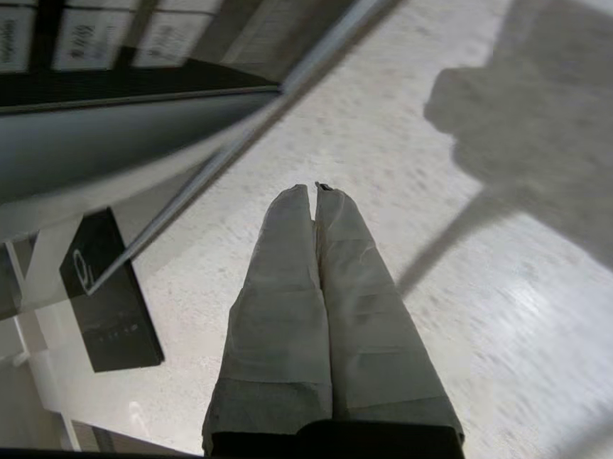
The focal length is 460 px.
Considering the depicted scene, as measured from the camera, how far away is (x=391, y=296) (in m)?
0.09

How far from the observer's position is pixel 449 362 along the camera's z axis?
17.9 cm

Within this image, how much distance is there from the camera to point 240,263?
27.1 centimetres

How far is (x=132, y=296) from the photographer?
0.42 meters

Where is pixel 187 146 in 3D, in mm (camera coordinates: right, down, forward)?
(-42, -29, 157)

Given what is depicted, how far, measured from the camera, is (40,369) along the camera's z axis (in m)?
1.04

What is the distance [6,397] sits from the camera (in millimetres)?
978

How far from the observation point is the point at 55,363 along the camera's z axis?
96.0cm

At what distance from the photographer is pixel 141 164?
14.3cm

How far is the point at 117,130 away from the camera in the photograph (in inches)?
5.25

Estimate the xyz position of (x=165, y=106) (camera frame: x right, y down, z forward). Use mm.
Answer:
(-46, -40, 145)

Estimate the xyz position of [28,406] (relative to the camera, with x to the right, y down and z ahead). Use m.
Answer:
(-0.647, 0.413, 1.006)
